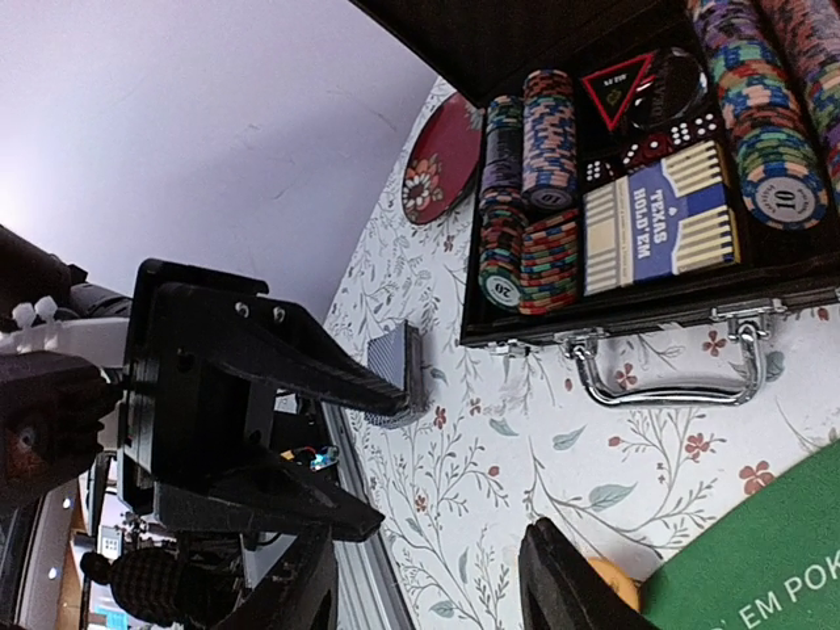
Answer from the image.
TCP lateral offset to the case handle: 13.2 centimetres to the right
gripper advance needed to reach the case handle: 7.0 centimetres
the case handle vert. offset from the gripper axis, wrist cam: 1.5 centimetres up
